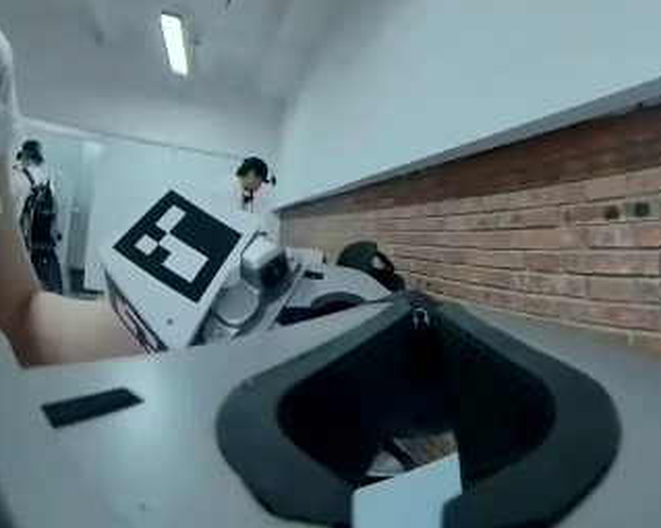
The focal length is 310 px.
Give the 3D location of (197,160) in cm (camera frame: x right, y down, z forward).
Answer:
(-174.9, -121.3, 395.0)

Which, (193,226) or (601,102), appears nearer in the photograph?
(193,226)

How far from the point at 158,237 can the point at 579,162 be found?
2.754 feet

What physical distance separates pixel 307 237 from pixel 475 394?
9.636ft

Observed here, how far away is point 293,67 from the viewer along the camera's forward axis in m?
3.220

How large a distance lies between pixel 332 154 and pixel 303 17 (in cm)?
155.2

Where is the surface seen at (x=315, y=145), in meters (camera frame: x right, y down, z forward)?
(-0.144, -0.909, 2.401)

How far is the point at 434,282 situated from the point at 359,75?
1329 millimetres

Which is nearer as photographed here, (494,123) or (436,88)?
(494,123)

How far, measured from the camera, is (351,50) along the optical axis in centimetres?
183.1

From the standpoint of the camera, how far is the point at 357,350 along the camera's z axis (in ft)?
0.299

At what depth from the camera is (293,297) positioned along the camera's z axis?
20.9 cm

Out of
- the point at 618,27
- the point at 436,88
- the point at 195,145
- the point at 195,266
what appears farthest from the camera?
the point at 195,145

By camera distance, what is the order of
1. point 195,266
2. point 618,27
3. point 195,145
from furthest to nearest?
1. point 195,145
2. point 618,27
3. point 195,266

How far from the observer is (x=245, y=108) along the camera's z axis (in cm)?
392.7

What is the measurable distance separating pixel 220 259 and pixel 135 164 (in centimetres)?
452.4

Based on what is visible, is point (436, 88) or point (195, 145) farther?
point (195, 145)

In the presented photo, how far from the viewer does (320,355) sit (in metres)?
0.087

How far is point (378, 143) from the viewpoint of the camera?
143.3 cm

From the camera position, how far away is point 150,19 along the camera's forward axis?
2.673m

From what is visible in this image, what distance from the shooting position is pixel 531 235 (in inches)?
29.93

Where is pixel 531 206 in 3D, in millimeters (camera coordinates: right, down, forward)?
(554, -134, 750)

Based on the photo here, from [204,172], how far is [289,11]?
2328 mm
